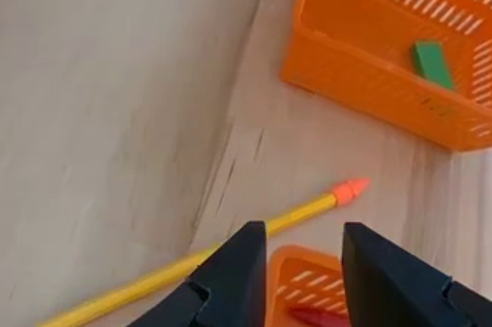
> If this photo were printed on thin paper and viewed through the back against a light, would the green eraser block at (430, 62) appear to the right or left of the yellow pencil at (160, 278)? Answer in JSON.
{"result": "left"}
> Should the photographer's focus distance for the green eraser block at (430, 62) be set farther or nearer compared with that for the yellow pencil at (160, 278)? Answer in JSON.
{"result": "farther"}
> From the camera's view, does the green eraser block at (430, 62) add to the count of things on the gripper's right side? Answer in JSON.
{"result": "yes"}
